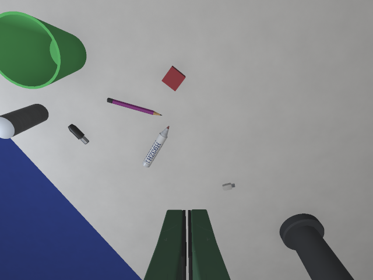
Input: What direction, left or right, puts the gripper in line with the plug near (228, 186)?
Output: right
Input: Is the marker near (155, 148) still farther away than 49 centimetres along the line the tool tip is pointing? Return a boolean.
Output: False
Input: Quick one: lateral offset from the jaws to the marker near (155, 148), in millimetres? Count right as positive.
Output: -56
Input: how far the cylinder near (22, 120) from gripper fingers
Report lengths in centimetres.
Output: 33.3
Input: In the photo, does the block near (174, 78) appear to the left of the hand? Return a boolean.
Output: True
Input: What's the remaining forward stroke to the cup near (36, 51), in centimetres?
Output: 25.3
